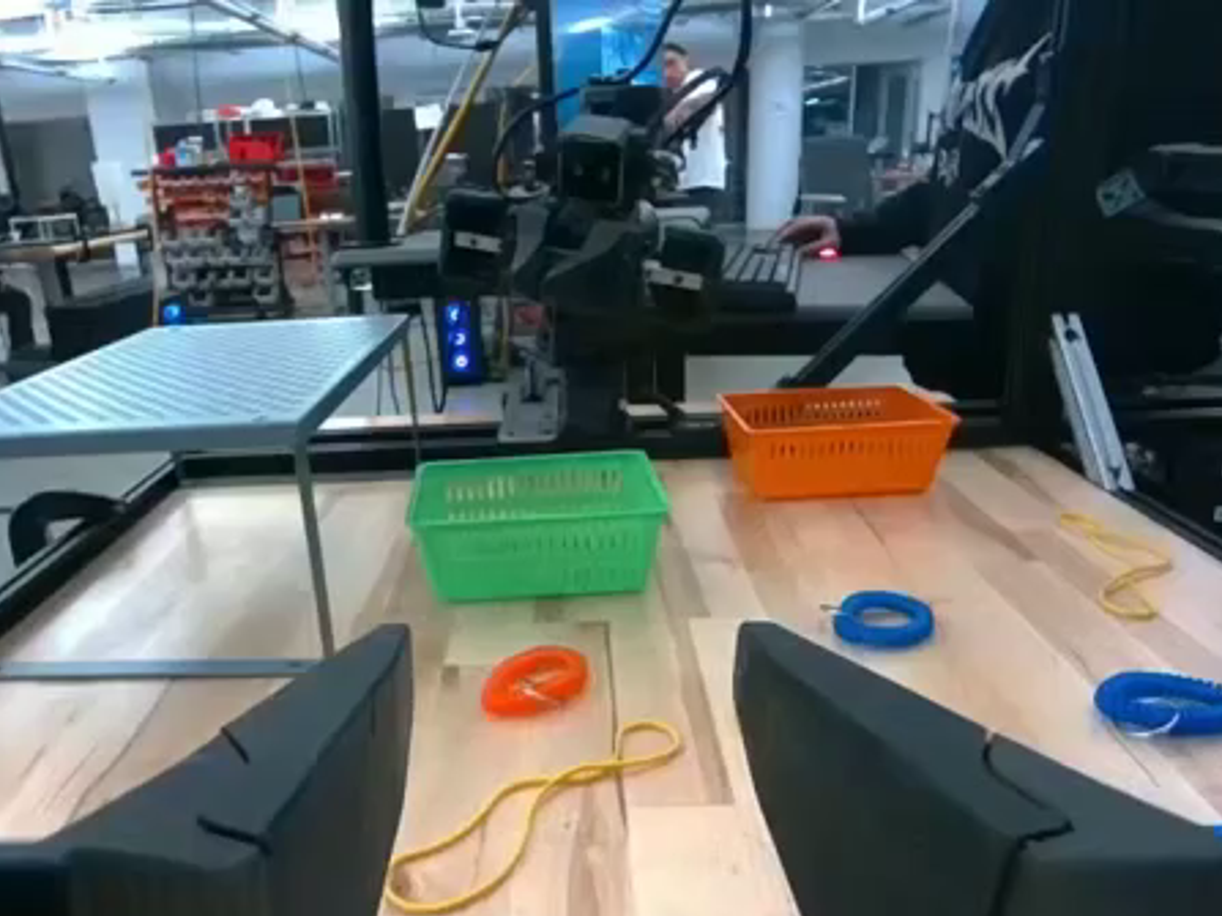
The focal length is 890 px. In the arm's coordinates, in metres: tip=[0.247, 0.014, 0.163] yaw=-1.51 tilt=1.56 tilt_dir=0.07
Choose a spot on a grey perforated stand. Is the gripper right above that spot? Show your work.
Grey perforated stand: at (203, 386)
Spot straight below the gripper: below the image
Gap right in the image ≈ -0.180 m
Gap up in the image ≈ 0.383 m
Image right, in the arm's axes = (cos(yaw), sin(yaw)) = (cos(-1.51), sin(-1.51)) = (0.061, -0.998)
Image up, in the arm's axes = (-sin(yaw), cos(yaw)) = (0.998, 0.061)
Move = gap right · image right + gap up · image up = -0.180 · (0.061, -0.998) + 0.383 · (0.998, 0.061) = (0.371, 0.203) m
New position = tip + move = (0.247, 0.014) + (0.371, 0.203) = (0.618, 0.217) m
Length of the move = √(0.371² + 0.203²) = 0.423 m
Lined up (within 0.02 m)? 0.423 ≥ 0.02, so no
